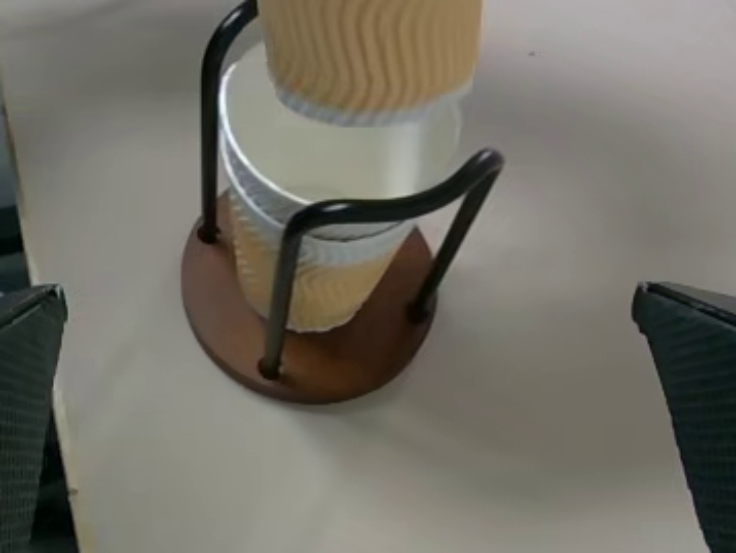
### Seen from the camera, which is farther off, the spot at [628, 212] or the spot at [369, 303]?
the spot at [628, 212]

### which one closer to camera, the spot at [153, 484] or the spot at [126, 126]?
the spot at [153, 484]

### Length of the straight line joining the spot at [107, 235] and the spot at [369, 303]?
11 centimeters

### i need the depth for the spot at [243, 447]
30 centimeters

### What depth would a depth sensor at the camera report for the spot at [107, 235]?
33 centimeters

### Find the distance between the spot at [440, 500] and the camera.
31 centimeters

